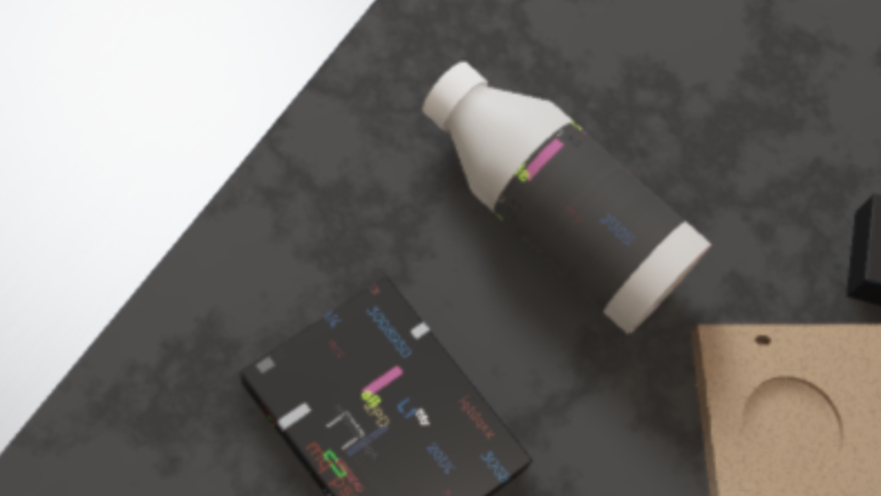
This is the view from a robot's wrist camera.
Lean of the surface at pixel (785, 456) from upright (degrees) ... 90°
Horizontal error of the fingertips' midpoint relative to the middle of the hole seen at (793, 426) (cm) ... 23 centimeters
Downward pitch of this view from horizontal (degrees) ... 65°
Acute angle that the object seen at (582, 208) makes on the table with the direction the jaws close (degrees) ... 42°
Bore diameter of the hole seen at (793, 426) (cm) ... 5 centimeters
